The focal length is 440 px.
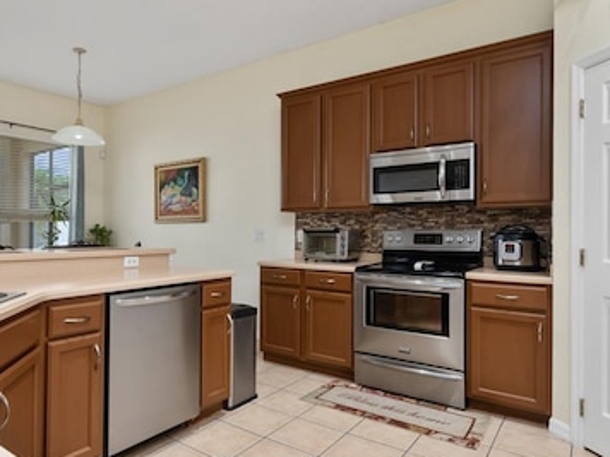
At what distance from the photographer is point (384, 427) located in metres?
2.67

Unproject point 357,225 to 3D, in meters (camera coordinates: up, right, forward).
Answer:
(0.03, 0.41, 3.86)

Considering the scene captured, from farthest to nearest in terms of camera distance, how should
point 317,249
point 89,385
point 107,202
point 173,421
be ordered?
point 107,202 → point 317,249 → point 173,421 → point 89,385

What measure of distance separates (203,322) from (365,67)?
2561mm

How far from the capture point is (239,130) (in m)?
4.52

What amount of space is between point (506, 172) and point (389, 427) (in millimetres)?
1731

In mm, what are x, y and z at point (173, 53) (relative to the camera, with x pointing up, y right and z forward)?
(1671, -1274, 4114)

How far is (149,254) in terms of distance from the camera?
3.07 metres

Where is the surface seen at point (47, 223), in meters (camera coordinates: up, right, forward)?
(0.06, -3.20, 5.11)

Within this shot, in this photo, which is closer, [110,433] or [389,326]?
[110,433]

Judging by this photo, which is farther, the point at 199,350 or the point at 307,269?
the point at 307,269

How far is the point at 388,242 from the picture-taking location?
3.52 metres

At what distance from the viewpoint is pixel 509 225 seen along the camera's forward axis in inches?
128

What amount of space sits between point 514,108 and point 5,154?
502 centimetres

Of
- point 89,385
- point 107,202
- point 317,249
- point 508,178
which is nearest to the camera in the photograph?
point 89,385

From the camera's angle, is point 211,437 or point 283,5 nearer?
point 211,437

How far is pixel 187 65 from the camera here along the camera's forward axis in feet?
14.6

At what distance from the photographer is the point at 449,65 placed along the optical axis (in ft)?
10.4

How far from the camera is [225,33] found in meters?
3.74

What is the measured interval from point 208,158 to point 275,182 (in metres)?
0.97

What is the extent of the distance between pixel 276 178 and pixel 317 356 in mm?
1698

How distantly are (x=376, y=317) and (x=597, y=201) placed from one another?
145 centimetres

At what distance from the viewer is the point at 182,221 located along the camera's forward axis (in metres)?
4.96
